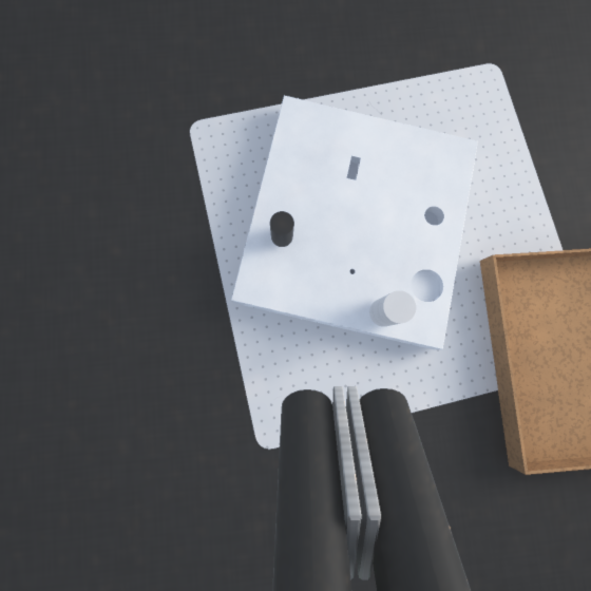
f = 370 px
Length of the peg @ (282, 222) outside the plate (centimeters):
4
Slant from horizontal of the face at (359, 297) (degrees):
0
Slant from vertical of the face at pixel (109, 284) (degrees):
90
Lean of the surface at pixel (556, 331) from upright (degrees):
90
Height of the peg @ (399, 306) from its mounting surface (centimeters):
4
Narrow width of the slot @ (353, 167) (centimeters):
1
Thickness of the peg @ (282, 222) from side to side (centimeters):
2
